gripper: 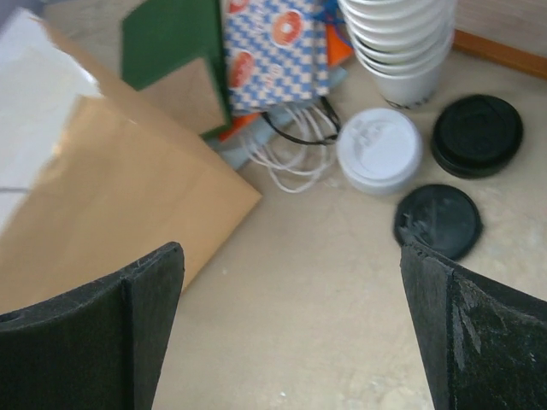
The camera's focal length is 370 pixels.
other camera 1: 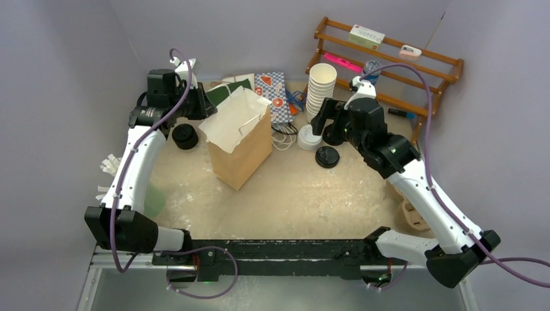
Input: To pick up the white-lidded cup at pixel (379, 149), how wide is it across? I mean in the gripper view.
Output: 9.1 centimeters
